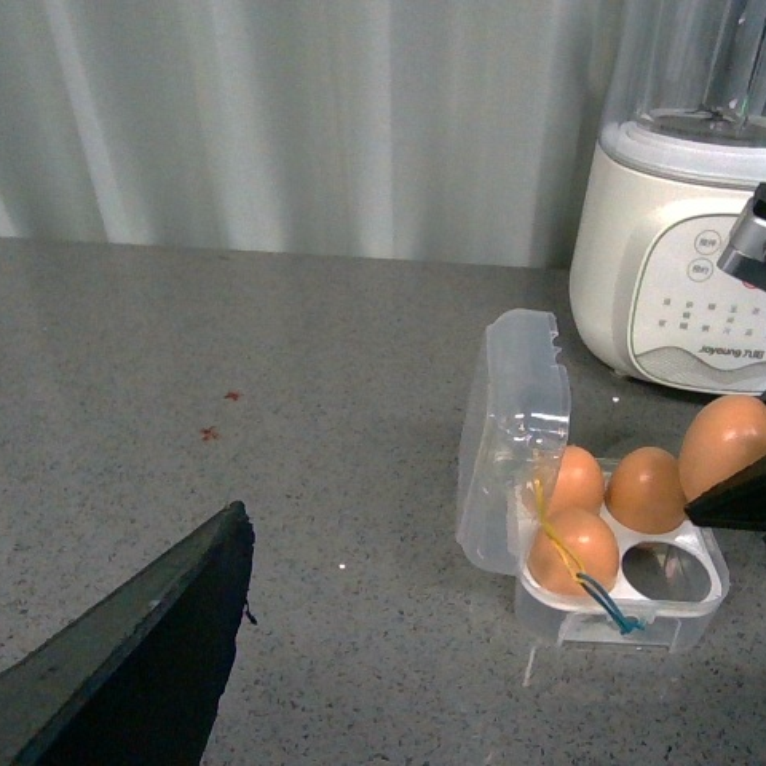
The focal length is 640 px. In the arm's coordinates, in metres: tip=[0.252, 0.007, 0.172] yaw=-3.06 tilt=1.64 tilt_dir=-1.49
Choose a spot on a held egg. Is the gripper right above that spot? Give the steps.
Held egg: at (731, 447)
Going straight down, the gripper lands: below the image
Offset right in the image ≈ 0.108 m
Offset up in the image ≈ 0.144 m
Image right, in the arm's axes = (cos(yaw), sin(yaw)) = (cos(-3.06), sin(-3.06)) = (-0.997, -0.082)
Image up, in the arm's axes = (-sin(yaw), cos(yaw)) = (0.082, -0.997)
Move = offset right × image right + offset up × image up = 0.108 × (-0.997, -0.082) + 0.144 × (0.082, -0.997) = (-0.096, -0.152) m
New position = tip + move = (0.252, 0.007) + (-0.096, -0.152) = (0.156, -0.145) m
Length of the move = √((-0.096)² + (-0.152)²) = 0.180 m
Lined up (within 0.02 m)? 0.180 ≥ 0.02, so no
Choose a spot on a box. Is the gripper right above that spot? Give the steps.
Box: at (583, 615)
Going straight down, the gripper lands: below the image
Offset right in the image ≈ 0.054 m
Offset up in the image ≈ 0.131 m
Image right, in the arm's axes = (cos(yaw), sin(yaw)) = (cos(-3.06), sin(-3.06)) = (-0.997, -0.082)
Image up, in the arm's axes = (-sin(yaw), cos(yaw)) = (0.082, -0.997)
Move = offset right × image right + offset up × image up = 0.054 × (-0.997, -0.082) + 0.131 × (0.082, -0.997) = (-0.043, -0.135) m
New position = tip + move = (0.252, 0.007) + (-0.043, -0.135) = (0.209, -0.128) m
Length of the move = √((-0.043)² + (-0.135)²) = 0.142 m
Lined up (within 0.02 m)? 0.142 ≥ 0.02, so no
